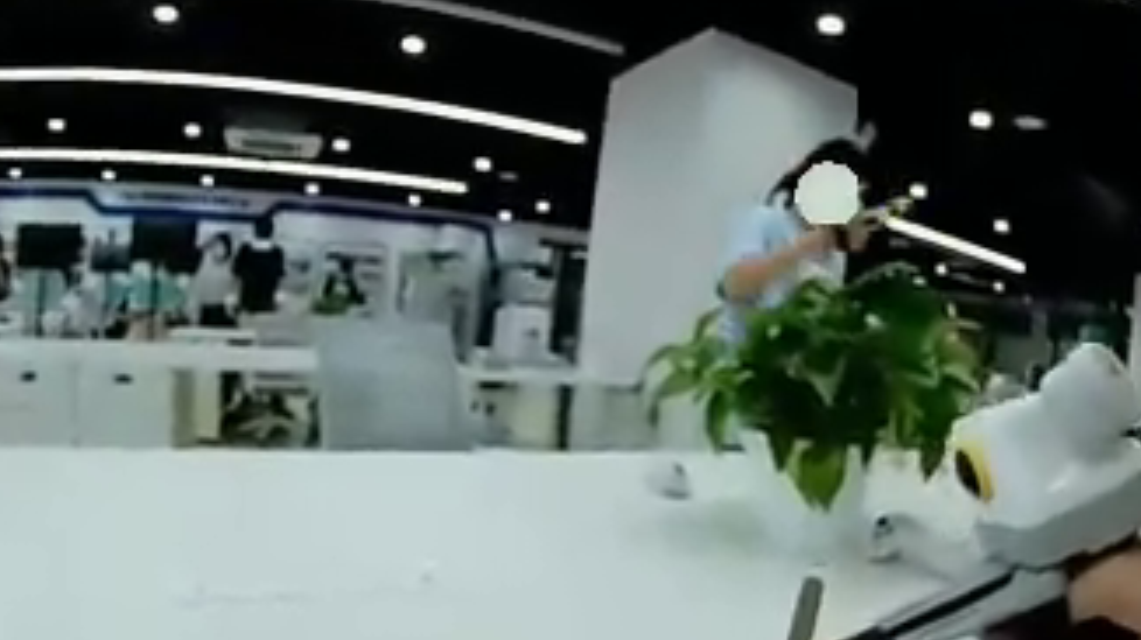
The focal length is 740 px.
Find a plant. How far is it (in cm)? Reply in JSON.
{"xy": [841, 382], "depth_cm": 76.7}
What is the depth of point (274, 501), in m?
0.77
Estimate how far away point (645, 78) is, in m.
3.75
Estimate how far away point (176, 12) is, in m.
3.02
